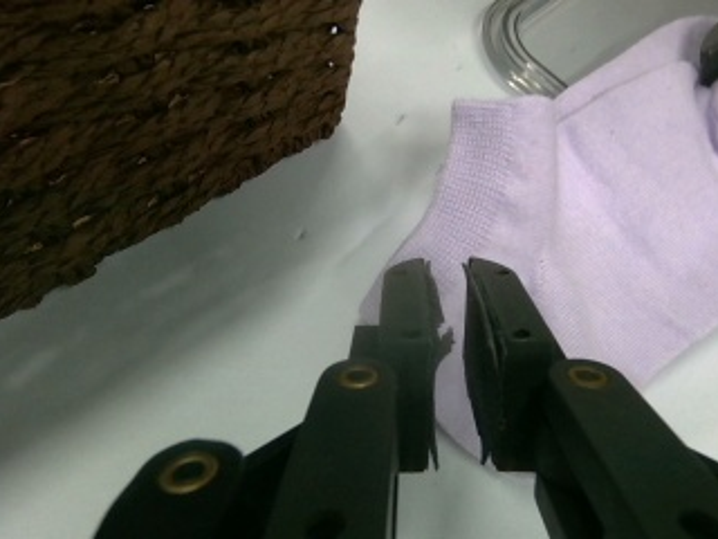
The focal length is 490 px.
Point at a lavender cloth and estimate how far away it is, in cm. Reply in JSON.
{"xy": [649, 205], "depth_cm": 15.4}
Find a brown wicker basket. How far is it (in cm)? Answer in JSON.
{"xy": [113, 106], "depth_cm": 9.1}
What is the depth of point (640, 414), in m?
0.059
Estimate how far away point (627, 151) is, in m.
0.162
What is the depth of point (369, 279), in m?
0.138
